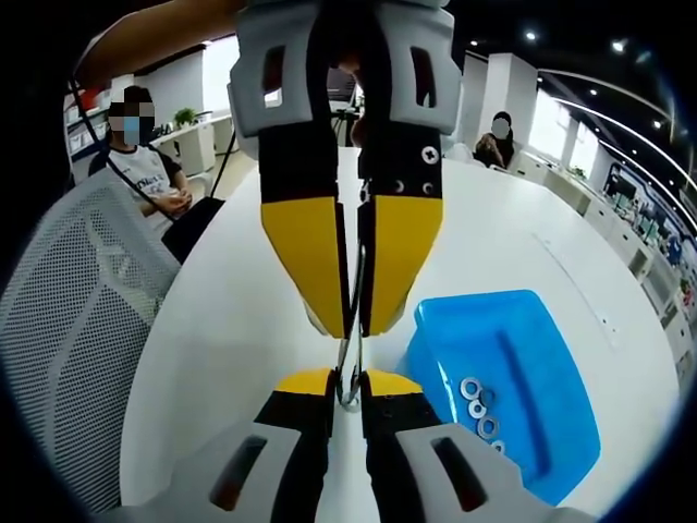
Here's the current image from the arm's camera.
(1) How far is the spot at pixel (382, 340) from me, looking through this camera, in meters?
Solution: About 0.178 m from the camera.
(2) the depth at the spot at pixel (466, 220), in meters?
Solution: The camera is 0.343 m from the spot at pixel (466, 220).
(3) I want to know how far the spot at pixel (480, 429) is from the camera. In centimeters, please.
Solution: About 11.4 cm from the camera.
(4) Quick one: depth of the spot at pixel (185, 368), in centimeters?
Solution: About 13.6 cm from the camera.
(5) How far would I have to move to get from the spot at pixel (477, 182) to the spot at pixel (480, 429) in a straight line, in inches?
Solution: They're about 23.3 in apart.
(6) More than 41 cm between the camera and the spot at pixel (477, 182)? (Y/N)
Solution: Y.
